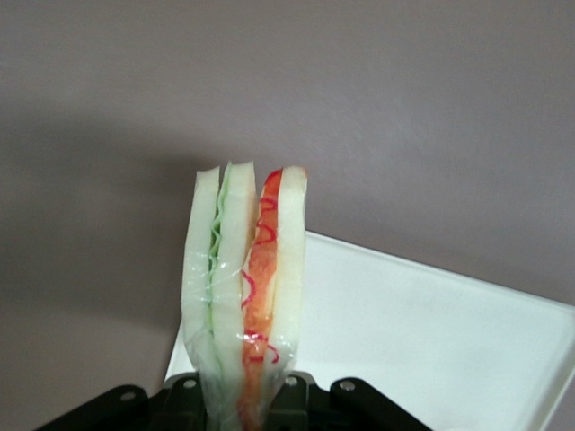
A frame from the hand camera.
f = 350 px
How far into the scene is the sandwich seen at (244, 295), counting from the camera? Roughly 11.5 centimetres
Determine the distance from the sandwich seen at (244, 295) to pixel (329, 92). Roughly 19.2 centimetres
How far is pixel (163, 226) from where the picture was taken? Roughly 26.4 centimetres
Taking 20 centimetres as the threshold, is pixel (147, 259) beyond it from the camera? Yep
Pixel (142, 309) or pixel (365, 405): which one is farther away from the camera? Pixel (142, 309)
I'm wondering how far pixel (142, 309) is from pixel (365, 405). Roughly 22.7 centimetres
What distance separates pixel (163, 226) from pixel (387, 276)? Roughly 18.5 centimetres
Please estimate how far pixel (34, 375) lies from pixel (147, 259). Roughly 13.2 centimetres
